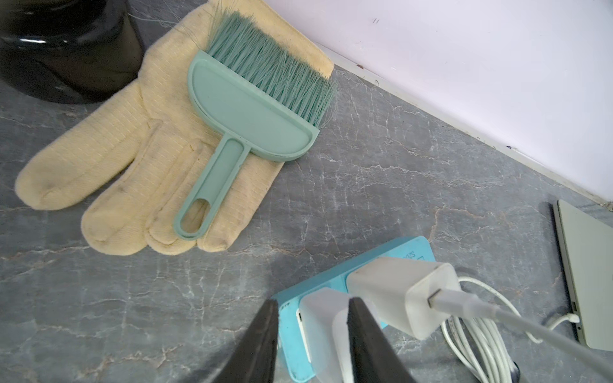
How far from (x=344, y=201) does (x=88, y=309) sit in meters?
0.20

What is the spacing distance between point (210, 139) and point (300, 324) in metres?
0.15

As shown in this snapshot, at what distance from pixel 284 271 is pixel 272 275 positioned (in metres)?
0.01

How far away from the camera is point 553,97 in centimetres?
30.9

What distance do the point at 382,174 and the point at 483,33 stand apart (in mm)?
192

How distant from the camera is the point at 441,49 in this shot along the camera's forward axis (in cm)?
27.0

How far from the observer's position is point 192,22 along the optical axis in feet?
0.62

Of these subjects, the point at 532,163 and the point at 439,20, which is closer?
the point at 439,20

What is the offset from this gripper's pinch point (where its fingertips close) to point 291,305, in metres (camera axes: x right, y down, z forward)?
(-0.011, 0.024, 0.052)

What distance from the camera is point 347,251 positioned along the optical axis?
0.685 feet

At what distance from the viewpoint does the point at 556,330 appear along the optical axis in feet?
0.99

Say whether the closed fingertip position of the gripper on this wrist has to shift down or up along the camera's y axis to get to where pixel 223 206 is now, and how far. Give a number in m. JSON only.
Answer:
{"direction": "up", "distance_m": 0.038}

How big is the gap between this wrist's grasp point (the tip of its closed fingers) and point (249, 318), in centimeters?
9.2

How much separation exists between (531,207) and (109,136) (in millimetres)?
553

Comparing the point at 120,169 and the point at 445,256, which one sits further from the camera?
the point at 445,256

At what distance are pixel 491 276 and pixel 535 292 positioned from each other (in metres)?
0.10

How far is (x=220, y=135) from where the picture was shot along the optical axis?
181 millimetres

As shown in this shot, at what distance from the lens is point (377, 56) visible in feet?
0.94

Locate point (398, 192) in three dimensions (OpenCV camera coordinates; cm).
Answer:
(10.5, 0.4, 25.1)

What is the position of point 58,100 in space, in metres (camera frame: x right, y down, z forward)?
(-0.171, -0.057, 0.147)

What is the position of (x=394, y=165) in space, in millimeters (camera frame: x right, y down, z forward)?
(104, -26, 259)

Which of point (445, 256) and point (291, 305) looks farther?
point (445, 256)

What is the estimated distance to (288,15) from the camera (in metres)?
0.25

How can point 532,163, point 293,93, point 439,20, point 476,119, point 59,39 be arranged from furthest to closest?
point 532,163 → point 476,119 → point 439,20 → point 293,93 → point 59,39

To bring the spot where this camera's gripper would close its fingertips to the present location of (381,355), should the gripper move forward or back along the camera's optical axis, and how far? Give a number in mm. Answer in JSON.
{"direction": "back", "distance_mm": 32}

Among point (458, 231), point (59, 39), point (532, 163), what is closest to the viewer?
point (59, 39)

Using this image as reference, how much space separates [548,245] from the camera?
13.72 inches
